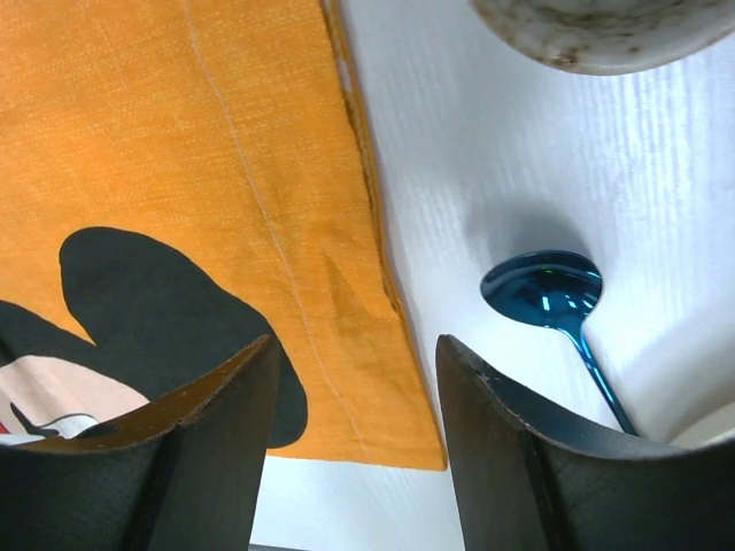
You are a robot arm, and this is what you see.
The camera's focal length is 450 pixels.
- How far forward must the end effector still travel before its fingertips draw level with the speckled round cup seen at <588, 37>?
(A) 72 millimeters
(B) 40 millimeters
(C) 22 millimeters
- (C) 22 millimeters
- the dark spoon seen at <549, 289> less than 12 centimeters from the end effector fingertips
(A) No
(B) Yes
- (B) Yes
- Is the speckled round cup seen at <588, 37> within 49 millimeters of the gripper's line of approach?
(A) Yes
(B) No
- (B) No
